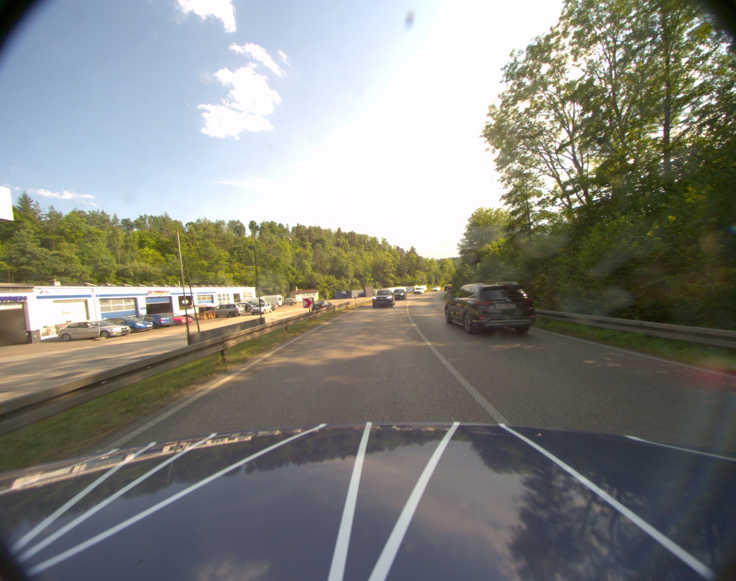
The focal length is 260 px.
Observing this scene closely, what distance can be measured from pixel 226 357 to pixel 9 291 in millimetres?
24651

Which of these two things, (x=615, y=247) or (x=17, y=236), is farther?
(x=17, y=236)

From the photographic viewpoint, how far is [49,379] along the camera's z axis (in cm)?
867

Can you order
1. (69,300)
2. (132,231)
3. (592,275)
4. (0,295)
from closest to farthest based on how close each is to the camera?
(592,275), (0,295), (69,300), (132,231)

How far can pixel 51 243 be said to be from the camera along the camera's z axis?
216 ft

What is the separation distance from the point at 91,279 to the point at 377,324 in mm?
72547

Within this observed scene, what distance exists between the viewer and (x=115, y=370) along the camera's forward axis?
927cm

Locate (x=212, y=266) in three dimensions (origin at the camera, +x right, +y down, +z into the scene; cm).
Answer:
(-4700, -795, 7749)

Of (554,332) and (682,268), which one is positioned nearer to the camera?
(554,332)

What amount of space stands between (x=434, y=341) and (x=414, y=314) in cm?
872

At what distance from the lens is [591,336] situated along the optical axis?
740 centimetres

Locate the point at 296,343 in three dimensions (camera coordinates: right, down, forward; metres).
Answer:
(-2.42, 1.66, 8.53)

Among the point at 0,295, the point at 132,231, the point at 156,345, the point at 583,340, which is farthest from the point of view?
the point at 132,231

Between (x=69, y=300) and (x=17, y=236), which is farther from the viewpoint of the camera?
(x=17, y=236)

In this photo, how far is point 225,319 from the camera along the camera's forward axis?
1233 inches

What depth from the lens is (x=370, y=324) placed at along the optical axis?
42.0 ft

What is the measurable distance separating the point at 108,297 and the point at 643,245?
37000 mm

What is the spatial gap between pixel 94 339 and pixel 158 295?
1075 centimetres

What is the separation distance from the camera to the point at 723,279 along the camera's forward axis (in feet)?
19.7

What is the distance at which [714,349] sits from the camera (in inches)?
187

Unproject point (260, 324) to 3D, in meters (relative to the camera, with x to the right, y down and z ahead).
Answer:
(-6.33, 1.82, 14.98)

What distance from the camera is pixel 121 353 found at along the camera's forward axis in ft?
43.3

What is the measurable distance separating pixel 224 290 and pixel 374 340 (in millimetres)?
42211
